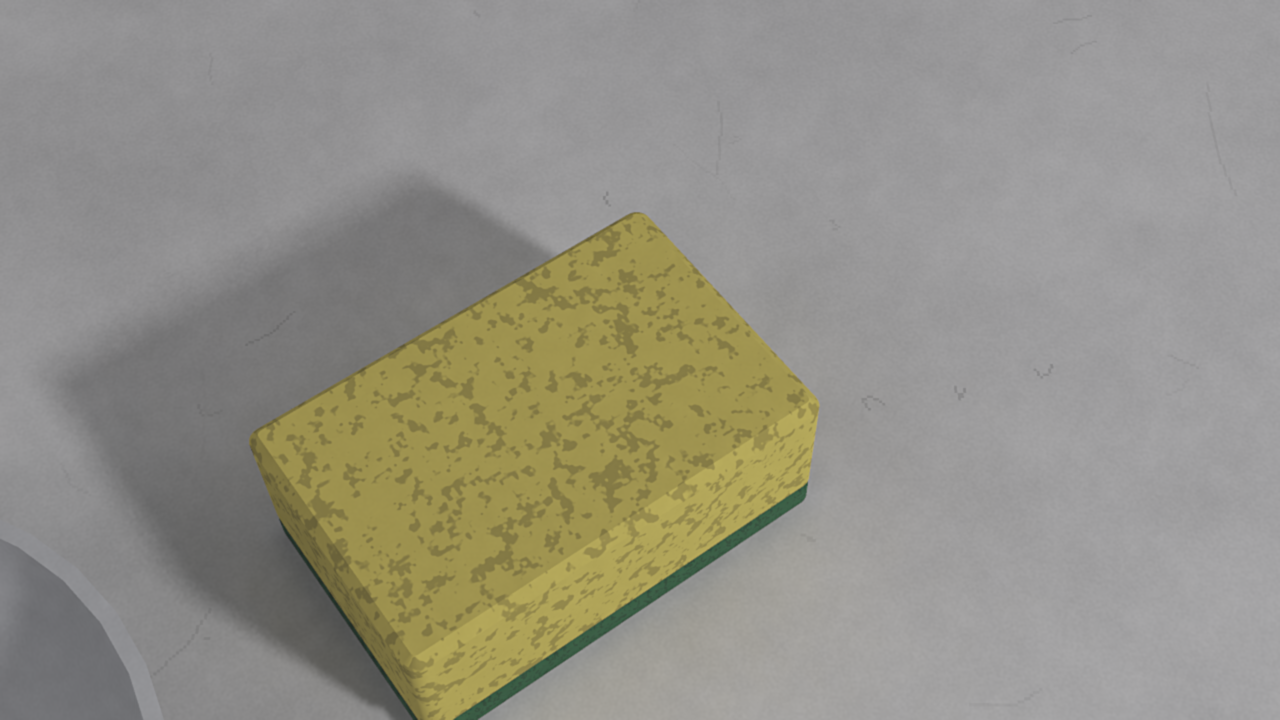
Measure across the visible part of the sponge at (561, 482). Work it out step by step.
Real span ≈ 6.5 cm
Edges: (451, 317), (645, 606)
Apparent span = sqrt((645 - 451)^2 + (606 - 317)^2) = 348 px
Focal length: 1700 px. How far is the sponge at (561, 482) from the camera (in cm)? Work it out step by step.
Depth = focal length * real span / apparent span = 1700 * 6.5 / 348 = 31.8 cm
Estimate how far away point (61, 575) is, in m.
0.287
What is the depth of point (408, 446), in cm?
30.0
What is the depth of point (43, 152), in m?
0.385
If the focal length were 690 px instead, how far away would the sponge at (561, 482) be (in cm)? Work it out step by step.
Depth = focal length * real span / apparent span = 690 * 6.5 / 348 = 12.9 cm
